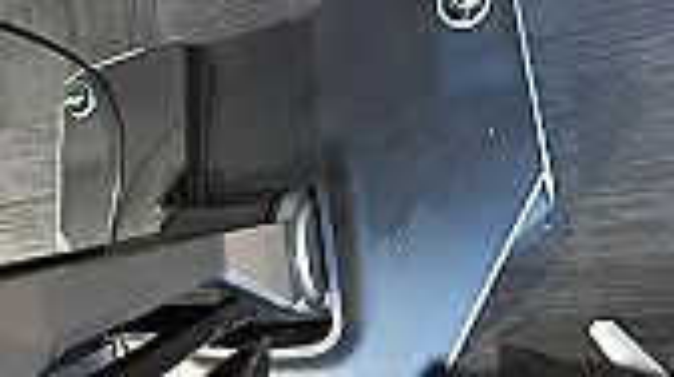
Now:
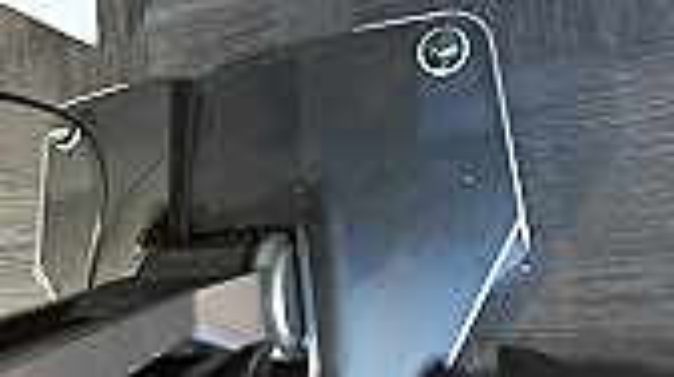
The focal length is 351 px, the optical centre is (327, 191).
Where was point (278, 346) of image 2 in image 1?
[302, 297]
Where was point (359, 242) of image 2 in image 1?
[378, 200]
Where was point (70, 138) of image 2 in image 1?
[85, 105]
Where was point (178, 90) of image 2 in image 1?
[191, 55]
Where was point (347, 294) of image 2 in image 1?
[368, 251]
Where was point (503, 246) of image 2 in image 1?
[527, 200]
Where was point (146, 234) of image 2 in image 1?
[166, 195]
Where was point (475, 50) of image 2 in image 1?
[498, 2]
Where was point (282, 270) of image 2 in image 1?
[305, 224]
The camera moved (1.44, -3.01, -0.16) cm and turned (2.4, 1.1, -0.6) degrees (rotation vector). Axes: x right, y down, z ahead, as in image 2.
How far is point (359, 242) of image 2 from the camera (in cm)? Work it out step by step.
Match in image 1: (378, 200)
Lens distortion: small
Corrected for the turn = (378, 200) rotated by (-2.4, -1.1, 0.6) degrees = (371, 215)
Shift in y = 215 - 242 = -27 px
Pixels from centre = 215 - 191 = 24 px
Depth = (focal length * move down - pixels from centre * move ahead) / shift = (351 * (-3.01) - 24 * (-0.16)) / (-27) = (-1056.51 - (-3.84)) / (-27) = -1052.67 / (-27) = 39.0 cm
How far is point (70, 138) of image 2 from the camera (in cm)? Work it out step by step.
Match in image 1: (85, 105)
Lens distortion: small
Corrected for the turn = (85, 105) rotated by (-2.4, -1.1, 0.6) degrees = (78, 117)
Shift in y = 117 - 138 = -21 px
Pixels from centre = 117 - 191 = -74 px
Depth = (focal length * move down - pixels from centre * move ahead) / shift = (351 * (-3.01) - (-74) * (-0.16)) / (-21) = (-1056.51 - 11.84) / (-21) = -1068.35 / (-21) = 50.9 cm
